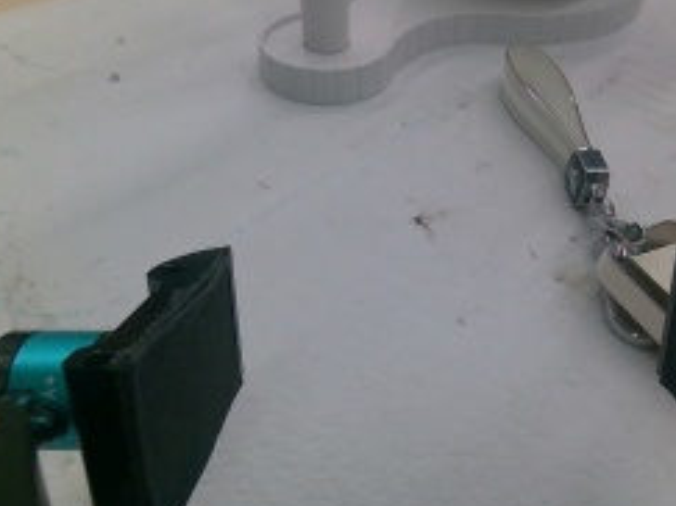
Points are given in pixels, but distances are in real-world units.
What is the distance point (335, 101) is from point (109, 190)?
3.75 inches

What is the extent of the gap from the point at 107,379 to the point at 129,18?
28.8 cm

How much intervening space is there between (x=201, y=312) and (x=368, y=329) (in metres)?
0.090

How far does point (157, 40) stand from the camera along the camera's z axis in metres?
0.299

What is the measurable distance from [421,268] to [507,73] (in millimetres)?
108

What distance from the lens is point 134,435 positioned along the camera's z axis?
7.1cm

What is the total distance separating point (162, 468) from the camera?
0.076 metres

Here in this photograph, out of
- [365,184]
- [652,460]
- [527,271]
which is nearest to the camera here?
[652,460]

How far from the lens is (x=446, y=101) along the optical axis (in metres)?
0.258

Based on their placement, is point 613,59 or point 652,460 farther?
point 613,59

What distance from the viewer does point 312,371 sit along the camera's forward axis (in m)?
0.165

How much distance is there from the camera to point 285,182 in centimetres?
22.2

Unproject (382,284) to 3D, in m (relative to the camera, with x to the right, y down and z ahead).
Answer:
(0.014, 0.010, 0.186)

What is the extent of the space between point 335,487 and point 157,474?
7.6 cm

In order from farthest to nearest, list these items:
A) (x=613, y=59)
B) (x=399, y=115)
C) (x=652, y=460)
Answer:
(x=613, y=59) > (x=399, y=115) > (x=652, y=460)

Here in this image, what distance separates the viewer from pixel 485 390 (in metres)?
0.158

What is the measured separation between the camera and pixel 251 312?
0.180m

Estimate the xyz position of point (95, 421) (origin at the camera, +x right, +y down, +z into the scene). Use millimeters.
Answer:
(-27, 19, 71)

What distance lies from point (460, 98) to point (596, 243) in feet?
0.313

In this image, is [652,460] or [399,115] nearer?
[652,460]

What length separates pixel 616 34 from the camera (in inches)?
11.88

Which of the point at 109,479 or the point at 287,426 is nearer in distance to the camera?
the point at 109,479

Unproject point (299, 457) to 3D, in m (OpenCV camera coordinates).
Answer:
(-0.009, 0.050, 0.148)
